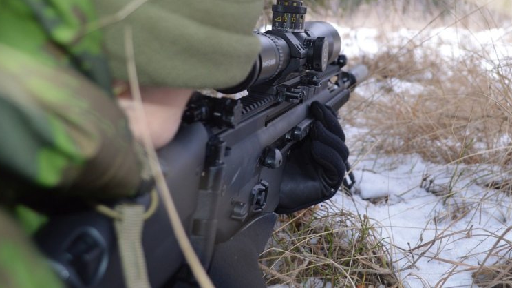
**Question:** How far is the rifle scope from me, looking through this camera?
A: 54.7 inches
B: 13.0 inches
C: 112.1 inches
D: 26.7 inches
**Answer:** D: 26.7 inches

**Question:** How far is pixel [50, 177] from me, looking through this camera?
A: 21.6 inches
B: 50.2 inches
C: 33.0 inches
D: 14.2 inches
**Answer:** D: 14.2 inches

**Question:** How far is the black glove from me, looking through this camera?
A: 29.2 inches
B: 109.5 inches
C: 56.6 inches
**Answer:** A: 29.2 inches

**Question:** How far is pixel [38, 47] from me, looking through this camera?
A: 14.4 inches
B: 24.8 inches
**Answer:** A: 14.4 inches

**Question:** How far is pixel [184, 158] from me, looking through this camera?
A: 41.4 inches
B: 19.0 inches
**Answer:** B: 19.0 inches

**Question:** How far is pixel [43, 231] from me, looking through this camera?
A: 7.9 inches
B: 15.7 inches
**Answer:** B: 15.7 inches

